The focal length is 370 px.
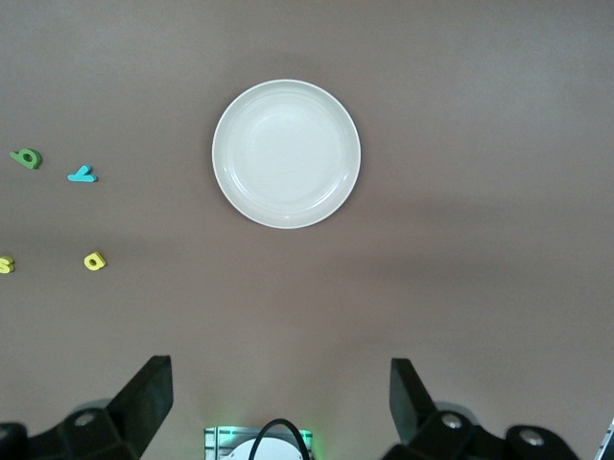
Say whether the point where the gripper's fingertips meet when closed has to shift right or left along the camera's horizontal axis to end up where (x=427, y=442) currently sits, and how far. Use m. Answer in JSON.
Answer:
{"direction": "right", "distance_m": 0.041}

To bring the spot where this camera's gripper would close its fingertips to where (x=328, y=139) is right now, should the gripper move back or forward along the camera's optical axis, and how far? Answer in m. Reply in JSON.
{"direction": "forward", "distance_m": 0.345}

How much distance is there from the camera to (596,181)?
55.0 cm

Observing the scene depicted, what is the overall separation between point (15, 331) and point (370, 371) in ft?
1.925

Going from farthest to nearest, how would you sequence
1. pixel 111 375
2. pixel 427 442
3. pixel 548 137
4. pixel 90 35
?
pixel 111 375 → pixel 548 137 → pixel 90 35 → pixel 427 442

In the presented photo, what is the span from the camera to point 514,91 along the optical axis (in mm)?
505

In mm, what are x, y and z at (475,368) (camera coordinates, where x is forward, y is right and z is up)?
(649, 292, -241)

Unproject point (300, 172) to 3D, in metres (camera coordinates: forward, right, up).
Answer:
(0.523, -0.012, 0.084)

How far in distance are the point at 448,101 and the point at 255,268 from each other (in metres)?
0.367

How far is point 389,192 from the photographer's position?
0.542 m

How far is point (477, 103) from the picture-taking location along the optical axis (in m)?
0.507

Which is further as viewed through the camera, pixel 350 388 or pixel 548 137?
pixel 350 388

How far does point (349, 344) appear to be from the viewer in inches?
24.54

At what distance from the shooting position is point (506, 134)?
523mm

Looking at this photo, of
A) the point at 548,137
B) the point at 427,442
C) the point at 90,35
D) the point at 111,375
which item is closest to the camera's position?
the point at 427,442

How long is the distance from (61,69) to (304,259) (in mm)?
412

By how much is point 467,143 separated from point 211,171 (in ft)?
1.197

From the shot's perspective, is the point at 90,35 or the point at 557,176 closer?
the point at 90,35

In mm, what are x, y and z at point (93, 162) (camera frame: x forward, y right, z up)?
(512, -300, 96)

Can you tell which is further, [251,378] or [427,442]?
[251,378]

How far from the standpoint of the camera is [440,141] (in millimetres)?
522

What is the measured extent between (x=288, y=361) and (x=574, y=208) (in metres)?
0.515

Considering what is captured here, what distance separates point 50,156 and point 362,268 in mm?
474

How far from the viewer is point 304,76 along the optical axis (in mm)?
488

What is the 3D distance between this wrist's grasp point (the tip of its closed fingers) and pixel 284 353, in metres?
0.484

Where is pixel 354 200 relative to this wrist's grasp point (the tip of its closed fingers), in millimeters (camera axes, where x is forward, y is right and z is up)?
(381, 77, 105)

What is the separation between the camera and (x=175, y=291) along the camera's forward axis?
58.1cm
